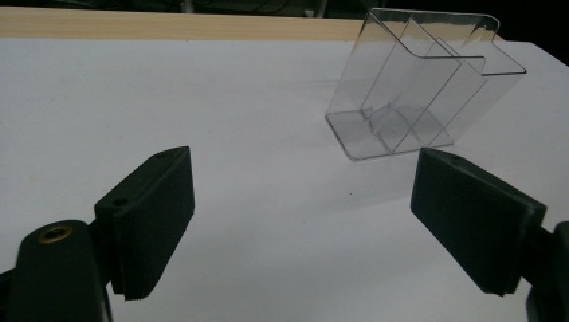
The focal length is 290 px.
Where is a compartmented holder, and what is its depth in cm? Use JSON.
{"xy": [419, 87], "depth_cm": 19.6}
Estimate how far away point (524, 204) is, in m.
0.068
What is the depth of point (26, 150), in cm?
19.4
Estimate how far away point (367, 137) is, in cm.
24.1
